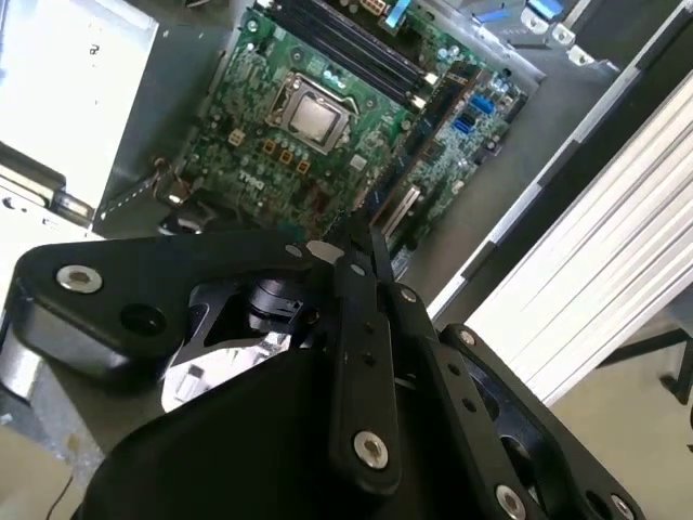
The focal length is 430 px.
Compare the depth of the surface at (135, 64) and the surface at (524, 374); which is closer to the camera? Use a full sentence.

In this photo, of the surface at (135, 64) and the surface at (524, 374), the one closer to the camera is the surface at (135, 64).

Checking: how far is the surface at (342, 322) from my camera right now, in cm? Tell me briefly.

The surface at (342, 322) sits 8.8 cm from the camera.

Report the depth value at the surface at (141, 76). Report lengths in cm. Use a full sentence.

The estimated depth of the surface at (141, 76) from the camera is 25.1 cm.

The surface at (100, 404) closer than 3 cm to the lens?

No

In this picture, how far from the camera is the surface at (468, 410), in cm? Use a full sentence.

The range from the camera to the surface at (468, 410) is 8.2 cm.

